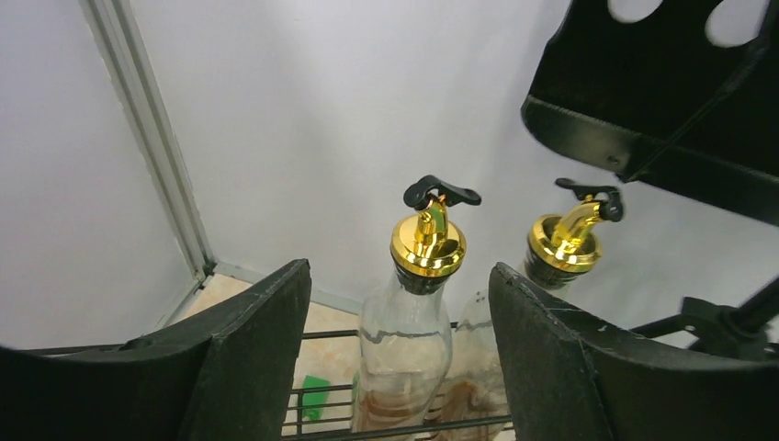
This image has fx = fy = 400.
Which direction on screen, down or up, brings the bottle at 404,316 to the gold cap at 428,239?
Up.
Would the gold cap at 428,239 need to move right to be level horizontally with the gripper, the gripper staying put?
No.
